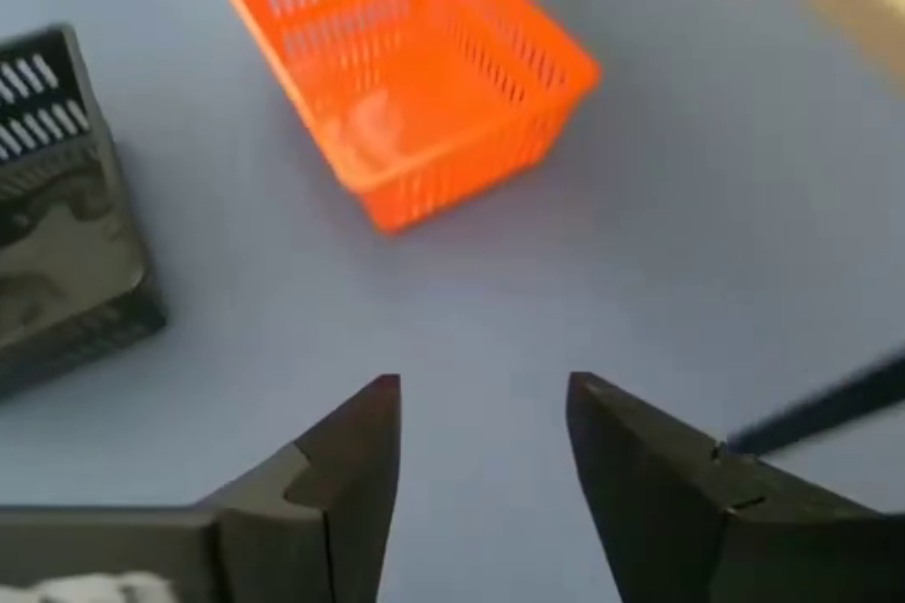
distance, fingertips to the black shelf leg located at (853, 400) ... 0.17 metres.
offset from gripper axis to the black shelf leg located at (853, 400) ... Right: 0.14 metres, down: 0.05 metres.
